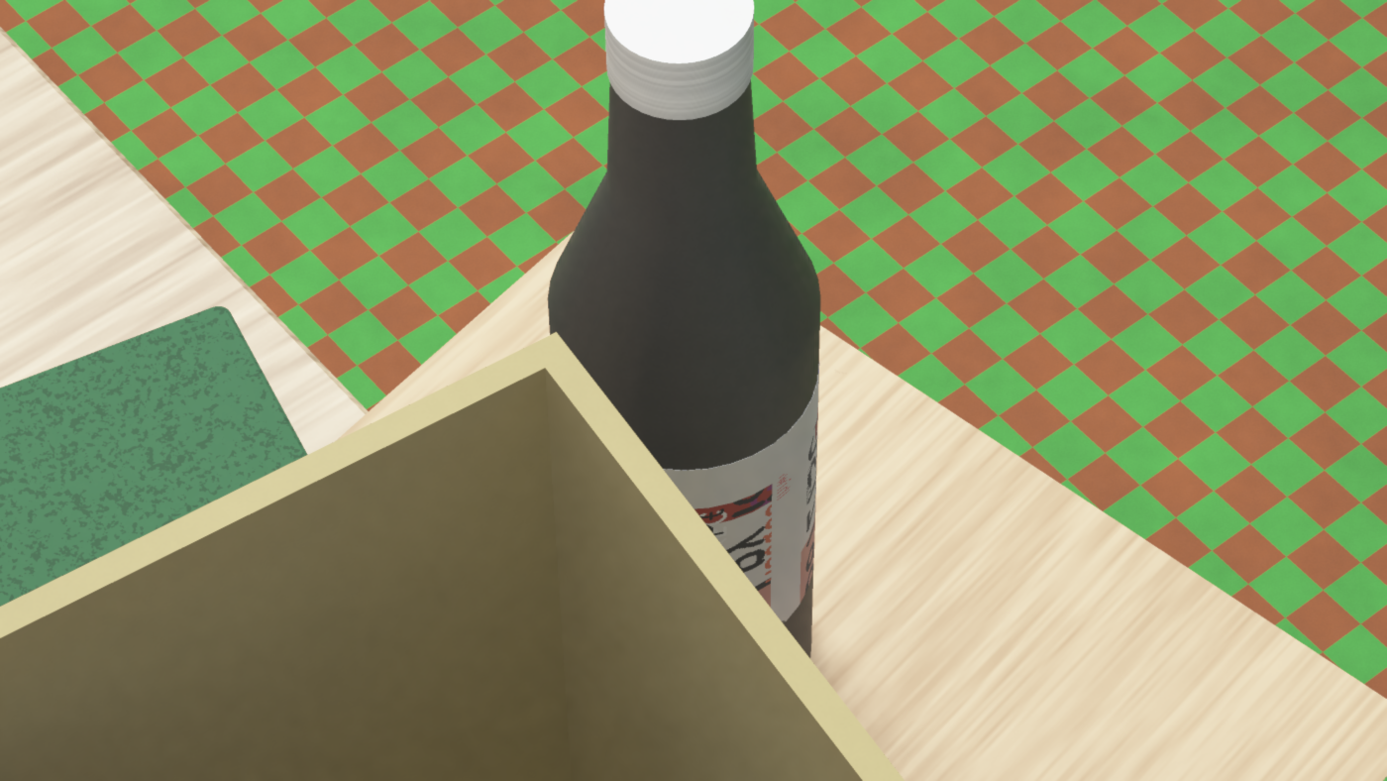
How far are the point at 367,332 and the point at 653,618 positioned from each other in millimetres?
1142

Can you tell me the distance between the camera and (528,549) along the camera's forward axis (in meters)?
0.854

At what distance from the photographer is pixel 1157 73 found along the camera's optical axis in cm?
204.8

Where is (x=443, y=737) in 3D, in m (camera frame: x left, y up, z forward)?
(0.057, -0.079, 0.890)

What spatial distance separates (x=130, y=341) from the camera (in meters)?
0.980

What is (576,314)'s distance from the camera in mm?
845

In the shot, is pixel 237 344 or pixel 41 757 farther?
pixel 237 344

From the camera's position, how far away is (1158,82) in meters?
2.045

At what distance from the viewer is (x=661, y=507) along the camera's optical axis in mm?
787

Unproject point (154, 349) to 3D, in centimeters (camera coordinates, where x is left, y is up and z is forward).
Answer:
(13.5, 1.0, 97.8)

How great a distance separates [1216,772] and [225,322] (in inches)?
10.61

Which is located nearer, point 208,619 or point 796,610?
point 208,619

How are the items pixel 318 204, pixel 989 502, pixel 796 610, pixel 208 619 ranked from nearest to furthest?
pixel 208 619, pixel 796 610, pixel 989 502, pixel 318 204

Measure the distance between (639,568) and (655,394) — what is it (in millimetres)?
46

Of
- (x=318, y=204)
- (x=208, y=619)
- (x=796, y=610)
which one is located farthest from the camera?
(x=318, y=204)

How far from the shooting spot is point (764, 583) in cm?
90.5

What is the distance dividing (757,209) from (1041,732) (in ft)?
0.621

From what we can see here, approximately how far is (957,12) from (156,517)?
1.184 meters

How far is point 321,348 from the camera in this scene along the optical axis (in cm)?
194.3

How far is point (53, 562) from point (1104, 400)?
1042 millimetres

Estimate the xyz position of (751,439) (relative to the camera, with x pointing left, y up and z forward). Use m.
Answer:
(-0.013, -0.011, 0.858)

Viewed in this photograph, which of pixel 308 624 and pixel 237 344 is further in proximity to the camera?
pixel 237 344

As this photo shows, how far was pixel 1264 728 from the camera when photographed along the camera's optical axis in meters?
0.954
